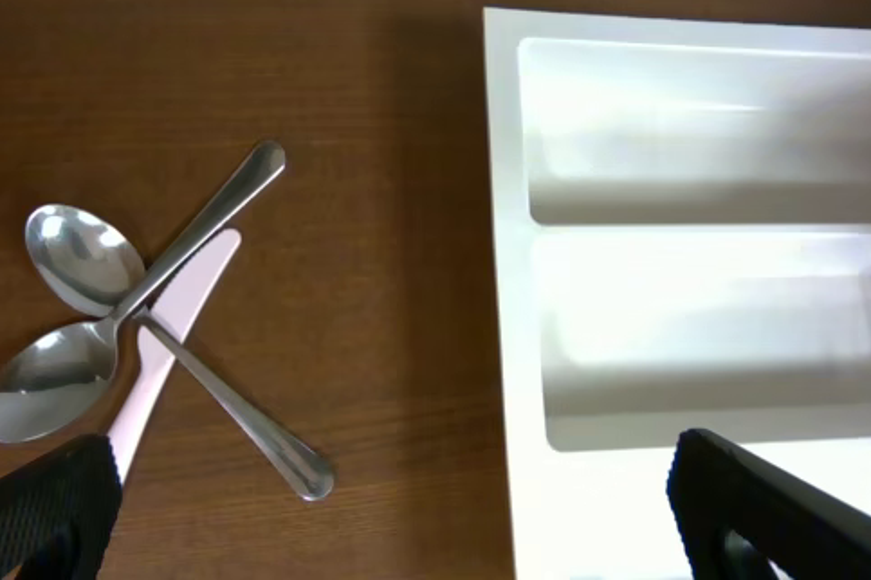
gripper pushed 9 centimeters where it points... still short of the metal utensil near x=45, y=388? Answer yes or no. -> Yes
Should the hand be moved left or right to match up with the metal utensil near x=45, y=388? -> Left
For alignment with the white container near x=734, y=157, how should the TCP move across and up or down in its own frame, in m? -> 0.201 meters right; 0.027 meters down
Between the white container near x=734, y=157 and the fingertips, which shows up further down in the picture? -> The fingertips
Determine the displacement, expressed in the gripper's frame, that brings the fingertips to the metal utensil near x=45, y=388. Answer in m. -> 0.160 meters left; 0.097 meters down; 0.139 meters forward
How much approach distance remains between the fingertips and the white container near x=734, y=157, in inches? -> About 10.6 inches
